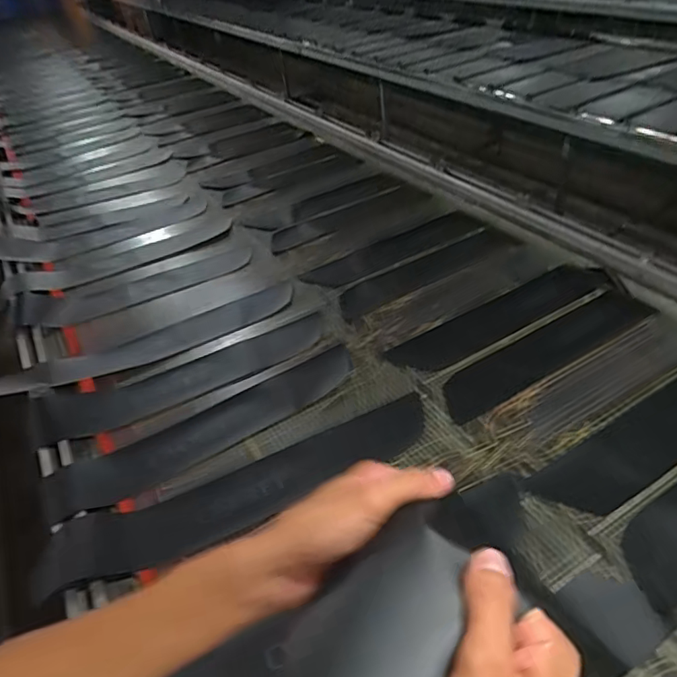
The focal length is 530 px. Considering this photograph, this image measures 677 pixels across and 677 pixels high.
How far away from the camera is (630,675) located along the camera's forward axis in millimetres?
596

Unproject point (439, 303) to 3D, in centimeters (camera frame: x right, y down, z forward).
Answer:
(23.1, -7.8, 119.9)

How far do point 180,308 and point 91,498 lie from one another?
0.562 meters

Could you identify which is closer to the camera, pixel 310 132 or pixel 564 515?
pixel 564 515

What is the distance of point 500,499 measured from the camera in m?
0.778

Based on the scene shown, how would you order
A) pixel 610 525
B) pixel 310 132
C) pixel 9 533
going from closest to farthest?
pixel 610 525, pixel 9 533, pixel 310 132

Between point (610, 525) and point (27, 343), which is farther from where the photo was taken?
point (27, 343)

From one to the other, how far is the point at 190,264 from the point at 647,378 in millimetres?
1109

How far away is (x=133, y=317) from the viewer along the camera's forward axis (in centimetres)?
127.0

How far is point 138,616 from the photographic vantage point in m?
0.318

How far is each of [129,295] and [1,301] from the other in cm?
37.5

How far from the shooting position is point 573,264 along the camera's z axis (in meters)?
1.278

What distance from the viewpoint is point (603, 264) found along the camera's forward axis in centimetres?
127.9

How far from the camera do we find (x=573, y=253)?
131.6 cm

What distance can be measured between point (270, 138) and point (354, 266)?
1043 mm

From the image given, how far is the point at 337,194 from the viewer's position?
1713 mm

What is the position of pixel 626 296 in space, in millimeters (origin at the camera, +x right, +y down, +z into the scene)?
(648, -94, 1175)

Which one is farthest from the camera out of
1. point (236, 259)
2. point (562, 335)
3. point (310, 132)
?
point (310, 132)

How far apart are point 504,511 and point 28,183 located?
6.399 ft

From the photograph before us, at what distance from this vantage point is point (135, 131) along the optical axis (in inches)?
90.16

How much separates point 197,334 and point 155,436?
0.301 meters

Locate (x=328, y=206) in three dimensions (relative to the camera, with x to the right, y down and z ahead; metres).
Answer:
(-0.033, -0.417, 1.690)

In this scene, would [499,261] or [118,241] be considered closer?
[499,261]
